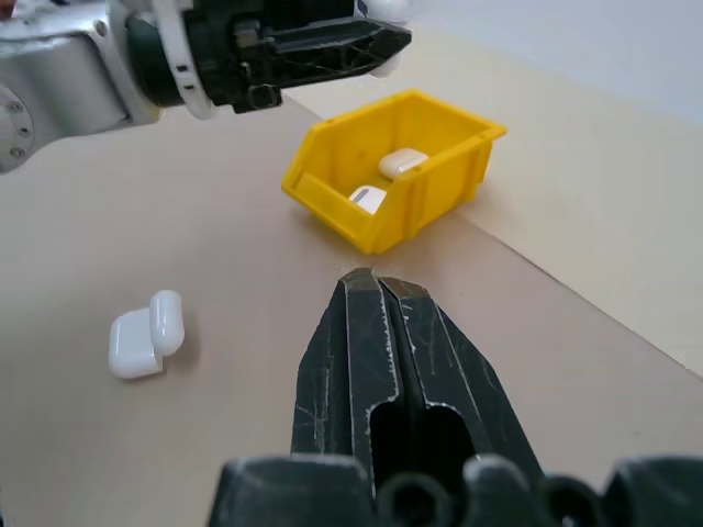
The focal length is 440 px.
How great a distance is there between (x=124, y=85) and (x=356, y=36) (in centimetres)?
12.1

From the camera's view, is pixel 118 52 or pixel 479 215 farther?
pixel 479 215

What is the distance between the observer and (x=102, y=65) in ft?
0.70

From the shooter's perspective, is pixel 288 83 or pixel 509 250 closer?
pixel 288 83

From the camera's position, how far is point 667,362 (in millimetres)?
291

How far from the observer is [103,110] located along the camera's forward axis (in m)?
0.23

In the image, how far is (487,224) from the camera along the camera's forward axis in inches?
14.76

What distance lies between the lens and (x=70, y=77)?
0.686 feet

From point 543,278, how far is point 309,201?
0.20 metres

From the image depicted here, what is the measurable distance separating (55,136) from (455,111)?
30.8 cm

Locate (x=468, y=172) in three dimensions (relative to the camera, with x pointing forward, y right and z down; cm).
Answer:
(37.4, 10.6, -7.8)

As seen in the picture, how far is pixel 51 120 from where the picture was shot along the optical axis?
0.22 m

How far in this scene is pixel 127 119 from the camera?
0.24 metres

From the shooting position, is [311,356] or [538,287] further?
[538,287]

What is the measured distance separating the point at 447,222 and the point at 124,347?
269mm

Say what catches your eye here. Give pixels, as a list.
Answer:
- yellow bin [385, 177]

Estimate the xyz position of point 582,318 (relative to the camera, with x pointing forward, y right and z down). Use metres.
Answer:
(0.317, 0.174, 0.041)

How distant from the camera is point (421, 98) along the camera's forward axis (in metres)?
0.41
